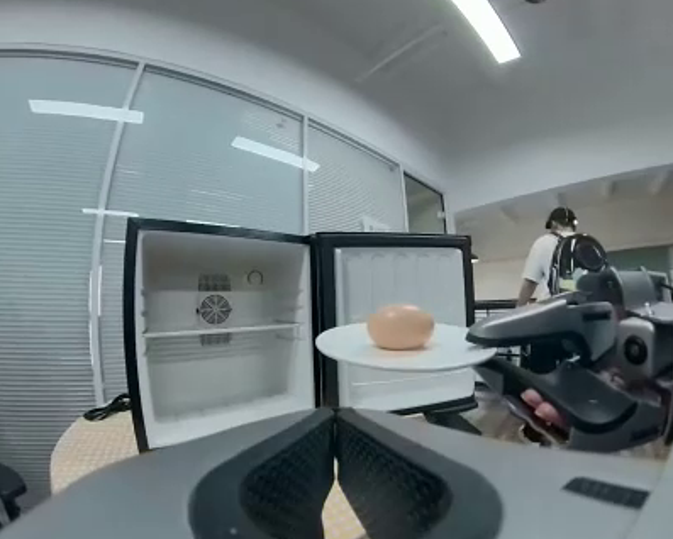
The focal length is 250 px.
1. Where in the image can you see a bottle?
no bottle visible
2. Okay, the point at (400, 168) versus the point at (221, 211): which one's closer to the camera?
point at (221, 211)
